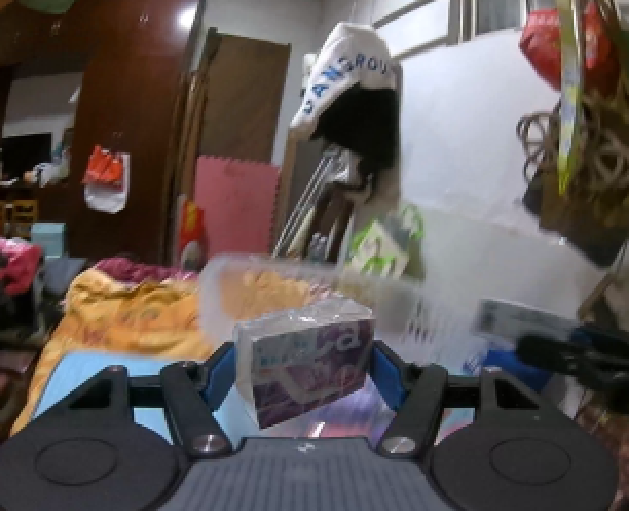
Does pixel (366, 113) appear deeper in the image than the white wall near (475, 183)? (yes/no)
yes
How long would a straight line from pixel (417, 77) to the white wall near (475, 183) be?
Around 2.0 feet, point to point.
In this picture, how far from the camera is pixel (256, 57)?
I'd say 8.1 feet.
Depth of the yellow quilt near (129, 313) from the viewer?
About 2.8 feet from the camera.
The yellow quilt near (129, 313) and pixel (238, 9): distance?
Close to 9.3 feet.
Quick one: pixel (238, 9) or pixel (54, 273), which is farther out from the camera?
Pixel (238, 9) sits farther back.
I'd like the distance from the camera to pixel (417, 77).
Roughly 4.0 feet.
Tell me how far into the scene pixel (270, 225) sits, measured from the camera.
The camera is 9.3 feet from pixel (270, 225).
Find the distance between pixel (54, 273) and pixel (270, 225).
Just about 6.6 feet.
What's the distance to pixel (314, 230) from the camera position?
I'd say 6.2 feet.
